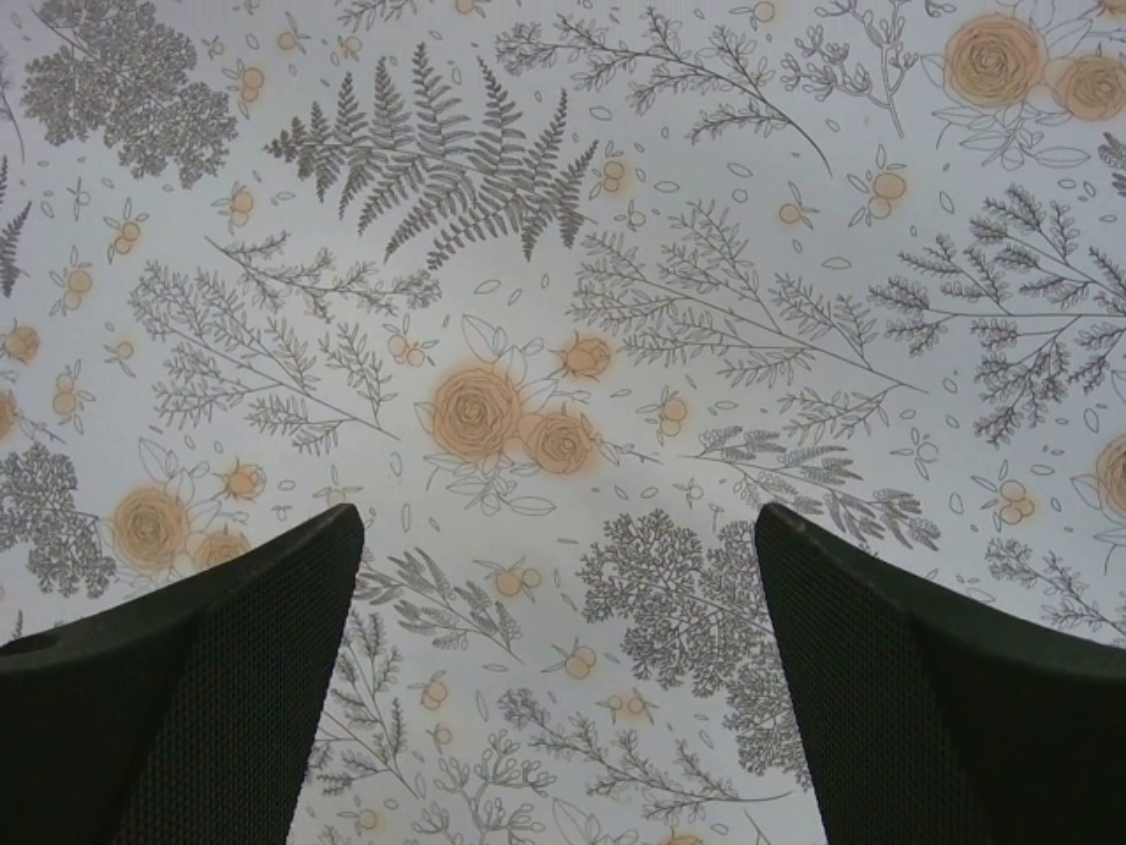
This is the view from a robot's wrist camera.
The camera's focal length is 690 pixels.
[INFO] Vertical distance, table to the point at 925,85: 0.0 centimetres
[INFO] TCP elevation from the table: 15.7 centimetres
